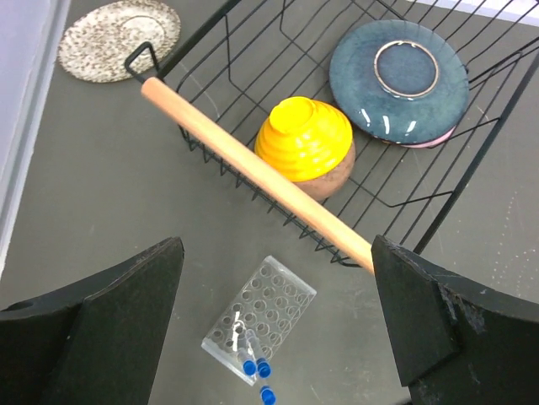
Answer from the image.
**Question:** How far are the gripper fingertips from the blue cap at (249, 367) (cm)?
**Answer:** 23.3 cm

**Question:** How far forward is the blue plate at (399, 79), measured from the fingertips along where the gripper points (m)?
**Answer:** 0.347 m

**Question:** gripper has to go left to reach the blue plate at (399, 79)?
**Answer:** no

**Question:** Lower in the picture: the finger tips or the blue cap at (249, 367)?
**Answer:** the blue cap at (249, 367)

